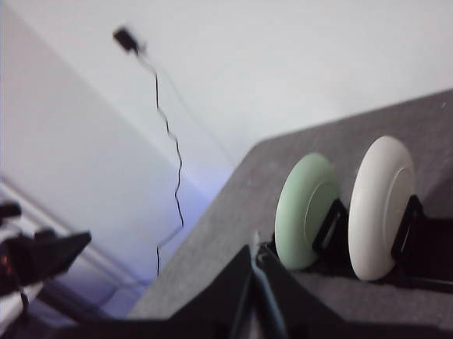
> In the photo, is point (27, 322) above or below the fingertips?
below
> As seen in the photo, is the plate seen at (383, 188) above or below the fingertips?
above
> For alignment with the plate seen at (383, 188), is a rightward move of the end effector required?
yes
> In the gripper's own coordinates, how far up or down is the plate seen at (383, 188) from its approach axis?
down: 82 millimetres
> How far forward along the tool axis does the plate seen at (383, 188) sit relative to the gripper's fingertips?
271 millimetres
